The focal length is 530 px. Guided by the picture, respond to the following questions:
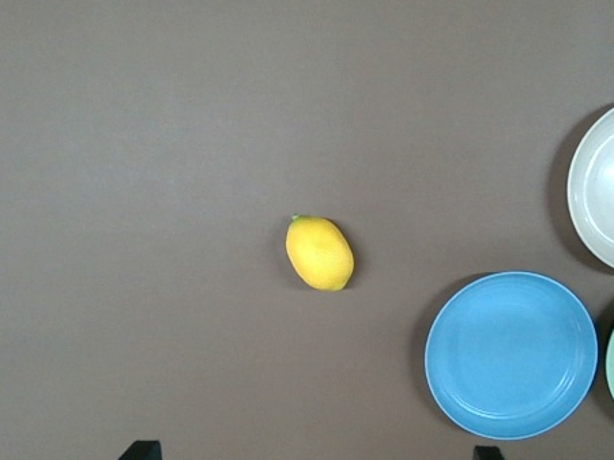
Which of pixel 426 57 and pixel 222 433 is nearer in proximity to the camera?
pixel 426 57

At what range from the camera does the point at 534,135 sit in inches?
22.87

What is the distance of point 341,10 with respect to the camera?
0.589m

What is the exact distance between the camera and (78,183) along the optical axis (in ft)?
2.045

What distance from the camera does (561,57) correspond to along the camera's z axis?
57.4cm

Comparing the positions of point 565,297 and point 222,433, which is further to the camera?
point 222,433

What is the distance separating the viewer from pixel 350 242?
60.5 cm

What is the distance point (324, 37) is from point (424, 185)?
195 millimetres

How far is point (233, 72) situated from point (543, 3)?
34.7 cm

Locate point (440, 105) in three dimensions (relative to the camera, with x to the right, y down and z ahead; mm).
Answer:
(149, -138, 587)

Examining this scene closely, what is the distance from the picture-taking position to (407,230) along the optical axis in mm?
599

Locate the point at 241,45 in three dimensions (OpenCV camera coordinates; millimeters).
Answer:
(-70, -200, 600)

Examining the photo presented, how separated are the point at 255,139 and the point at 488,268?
303 millimetres

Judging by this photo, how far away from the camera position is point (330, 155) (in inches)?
23.64

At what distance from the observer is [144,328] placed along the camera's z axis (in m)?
0.629

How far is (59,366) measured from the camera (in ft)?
2.097

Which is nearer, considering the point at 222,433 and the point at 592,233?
the point at 592,233

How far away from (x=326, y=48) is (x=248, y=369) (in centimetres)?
37.6

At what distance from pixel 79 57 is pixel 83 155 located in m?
0.106

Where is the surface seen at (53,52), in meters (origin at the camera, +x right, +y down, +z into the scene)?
(-0.275, -0.193, 0.616)

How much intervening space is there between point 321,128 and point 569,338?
0.373 metres
